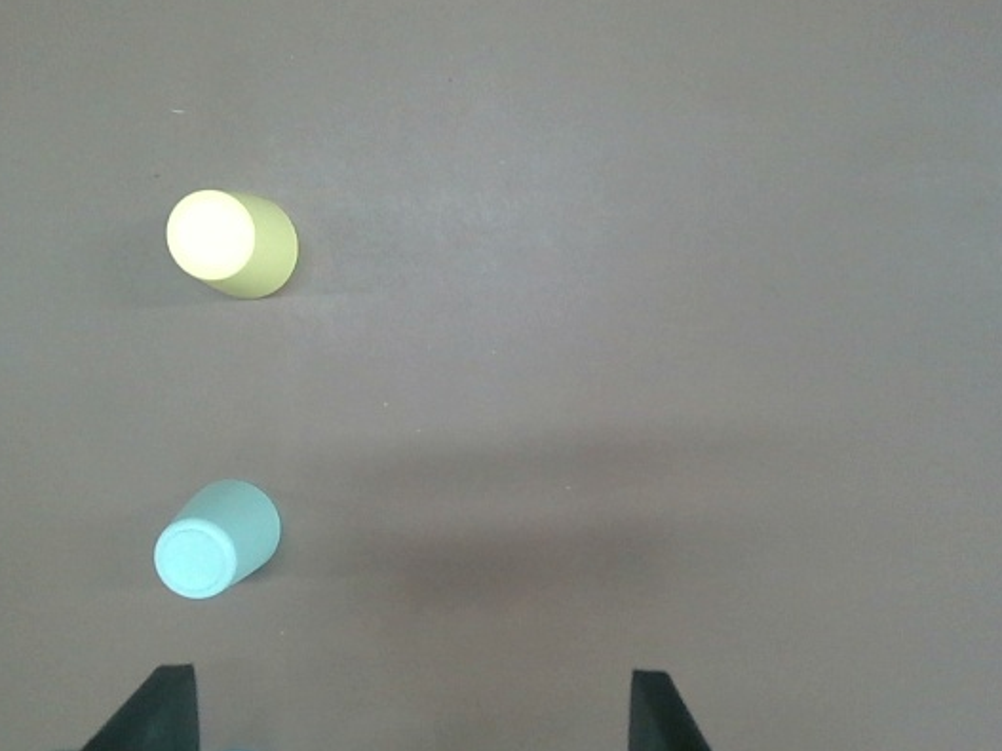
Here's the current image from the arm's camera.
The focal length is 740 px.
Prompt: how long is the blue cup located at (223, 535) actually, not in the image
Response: 0.096 m.

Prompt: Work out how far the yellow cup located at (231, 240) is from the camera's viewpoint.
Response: 0.465 m.

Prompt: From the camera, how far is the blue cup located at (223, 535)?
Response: 0.495 m.

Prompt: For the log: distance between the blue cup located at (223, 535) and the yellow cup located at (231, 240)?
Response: 0.194 m.

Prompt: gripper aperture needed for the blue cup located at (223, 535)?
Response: 0.064 m.

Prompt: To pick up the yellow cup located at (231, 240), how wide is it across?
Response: 0.063 m.

